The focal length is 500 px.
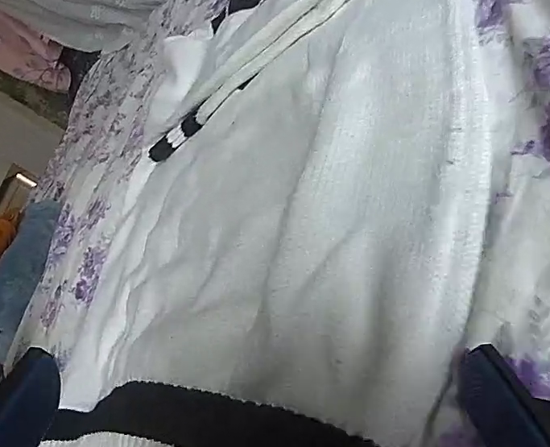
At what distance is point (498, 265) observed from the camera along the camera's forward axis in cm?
12.4

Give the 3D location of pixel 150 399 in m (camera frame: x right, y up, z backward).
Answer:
(-0.055, -0.079, -0.208)

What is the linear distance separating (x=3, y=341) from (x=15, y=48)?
4.530 ft

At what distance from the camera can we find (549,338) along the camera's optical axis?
10.2 centimetres

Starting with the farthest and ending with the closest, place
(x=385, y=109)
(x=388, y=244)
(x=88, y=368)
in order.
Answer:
(x=88, y=368) > (x=385, y=109) > (x=388, y=244)

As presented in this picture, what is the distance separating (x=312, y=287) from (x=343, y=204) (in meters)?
0.032

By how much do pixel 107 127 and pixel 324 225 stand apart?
2.109 feet

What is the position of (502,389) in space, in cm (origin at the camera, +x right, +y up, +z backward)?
(4.6, -3.4, -8.9)

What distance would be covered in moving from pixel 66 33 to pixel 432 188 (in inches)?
51.96

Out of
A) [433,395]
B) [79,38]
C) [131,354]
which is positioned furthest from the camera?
[79,38]

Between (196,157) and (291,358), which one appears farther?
(196,157)

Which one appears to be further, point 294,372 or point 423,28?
point 423,28

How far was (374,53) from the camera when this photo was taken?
20.9cm

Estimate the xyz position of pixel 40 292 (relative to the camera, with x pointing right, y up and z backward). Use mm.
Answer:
(-263, -79, -513)

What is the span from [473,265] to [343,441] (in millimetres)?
60

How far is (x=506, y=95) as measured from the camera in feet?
0.491

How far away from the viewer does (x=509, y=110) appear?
0.478 ft

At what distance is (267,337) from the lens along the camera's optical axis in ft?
0.564

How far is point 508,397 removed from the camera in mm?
86

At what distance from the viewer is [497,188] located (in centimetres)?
13.6

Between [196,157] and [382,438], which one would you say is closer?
[382,438]

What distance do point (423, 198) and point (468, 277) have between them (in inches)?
1.29

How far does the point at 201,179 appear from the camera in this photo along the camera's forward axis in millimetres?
307
